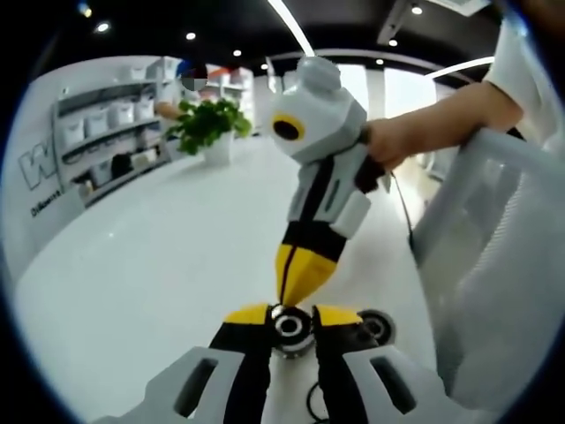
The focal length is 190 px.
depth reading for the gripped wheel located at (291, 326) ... 125 millimeters
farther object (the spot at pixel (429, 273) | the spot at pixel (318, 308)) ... the spot at pixel (429, 273)
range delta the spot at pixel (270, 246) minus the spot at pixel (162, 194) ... -239 millimeters
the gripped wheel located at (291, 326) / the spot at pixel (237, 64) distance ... 4973 millimeters
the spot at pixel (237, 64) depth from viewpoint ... 3262 millimeters
